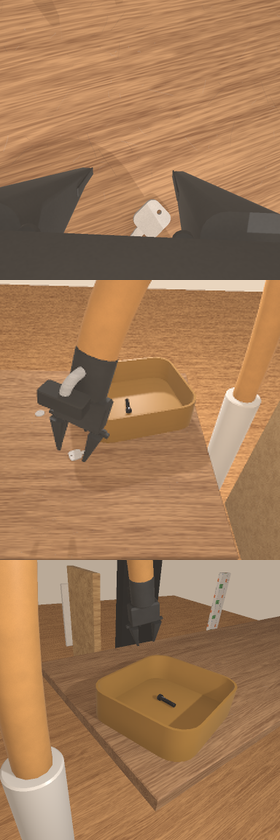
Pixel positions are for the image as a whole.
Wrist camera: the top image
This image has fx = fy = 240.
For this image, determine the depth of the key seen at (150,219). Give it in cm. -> 19 centimetres
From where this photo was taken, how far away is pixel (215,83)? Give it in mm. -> 206 millimetres
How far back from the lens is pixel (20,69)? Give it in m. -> 0.18 metres
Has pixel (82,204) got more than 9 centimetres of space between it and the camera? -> yes
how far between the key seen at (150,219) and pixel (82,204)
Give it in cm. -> 5 centimetres
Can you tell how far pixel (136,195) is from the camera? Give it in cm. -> 19 centimetres
